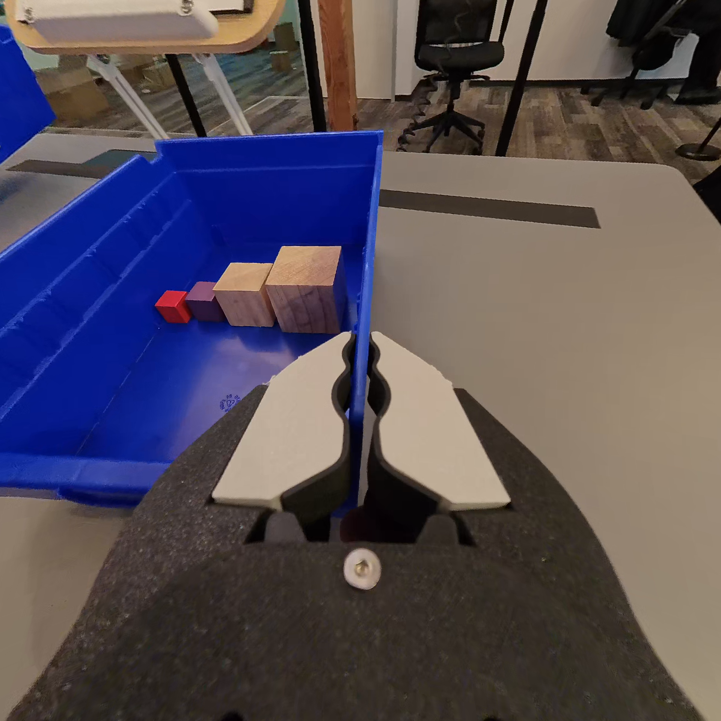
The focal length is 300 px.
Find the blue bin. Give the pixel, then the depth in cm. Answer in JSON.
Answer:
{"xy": [97, 312], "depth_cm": 21.7}

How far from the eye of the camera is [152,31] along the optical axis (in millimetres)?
290

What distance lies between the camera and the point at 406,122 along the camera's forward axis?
279.9cm

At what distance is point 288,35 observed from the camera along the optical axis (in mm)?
4308

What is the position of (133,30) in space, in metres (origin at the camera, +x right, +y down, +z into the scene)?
(-0.221, -0.320, 0.294)

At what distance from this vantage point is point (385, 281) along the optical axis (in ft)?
0.982

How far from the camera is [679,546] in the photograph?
6.08 inches

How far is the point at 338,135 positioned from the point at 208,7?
0.580 ft

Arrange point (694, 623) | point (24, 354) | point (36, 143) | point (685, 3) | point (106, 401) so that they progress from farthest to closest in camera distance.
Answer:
point (685, 3) > point (36, 143) > point (106, 401) > point (24, 354) > point (694, 623)

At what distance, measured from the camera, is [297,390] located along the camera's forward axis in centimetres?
9.2

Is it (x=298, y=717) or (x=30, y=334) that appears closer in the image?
(x=298, y=717)

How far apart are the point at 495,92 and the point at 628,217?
4.161m

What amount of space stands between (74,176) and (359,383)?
0.702 metres

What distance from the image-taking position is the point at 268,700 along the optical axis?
37 millimetres

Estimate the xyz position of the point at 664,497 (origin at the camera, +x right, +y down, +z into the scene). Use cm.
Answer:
(17.0, 7.6, 16.9)

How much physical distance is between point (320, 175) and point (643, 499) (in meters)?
0.342

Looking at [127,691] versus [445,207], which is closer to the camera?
[127,691]

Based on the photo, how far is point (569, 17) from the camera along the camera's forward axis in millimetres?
2828
